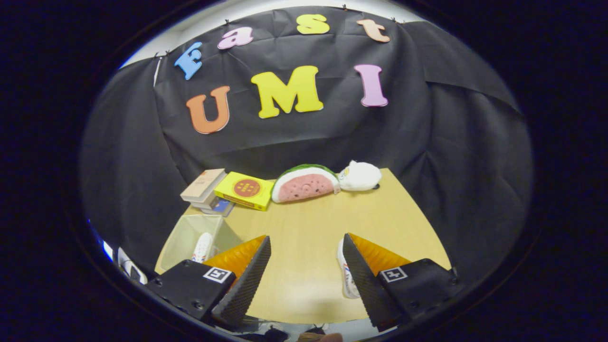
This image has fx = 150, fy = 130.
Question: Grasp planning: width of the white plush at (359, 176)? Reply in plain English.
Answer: The real width of the white plush at (359, 176) is roughly 20cm.

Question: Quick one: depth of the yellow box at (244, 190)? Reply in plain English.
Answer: The picture puts the yellow box at (244, 190) at a depth of 66cm.

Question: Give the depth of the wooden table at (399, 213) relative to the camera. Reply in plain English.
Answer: The distance between the lens and the wooden table at (399, 213) is 49cm.

